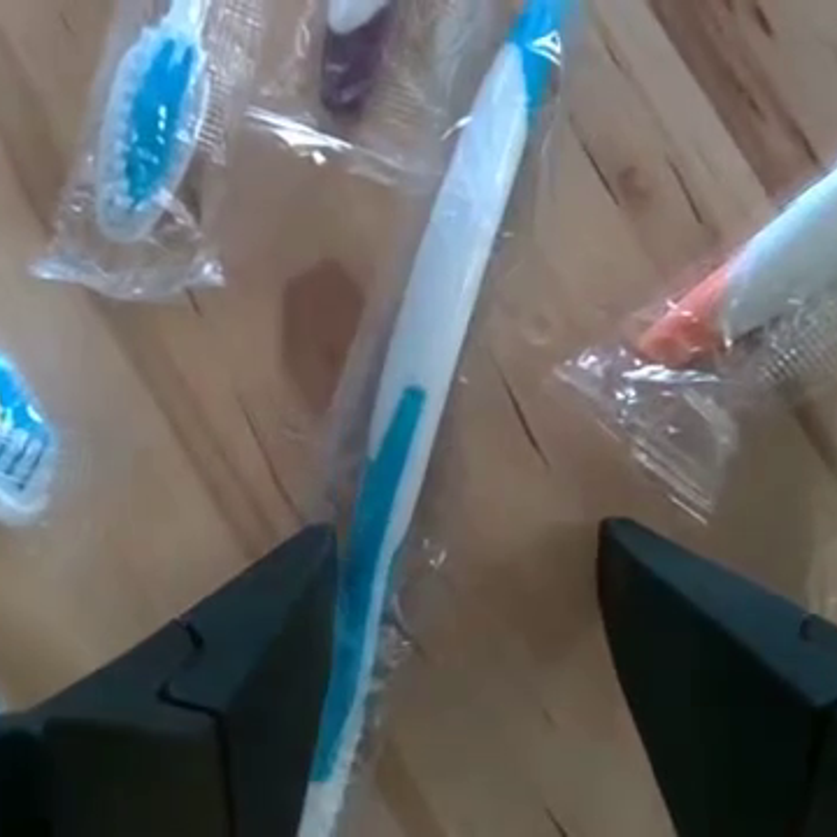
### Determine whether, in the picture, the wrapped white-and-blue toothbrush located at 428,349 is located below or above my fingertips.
above

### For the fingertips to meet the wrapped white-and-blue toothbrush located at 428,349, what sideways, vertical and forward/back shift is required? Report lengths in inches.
0.3 to the left, 1.1 up and 0.2 forward

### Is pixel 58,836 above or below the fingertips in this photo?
below

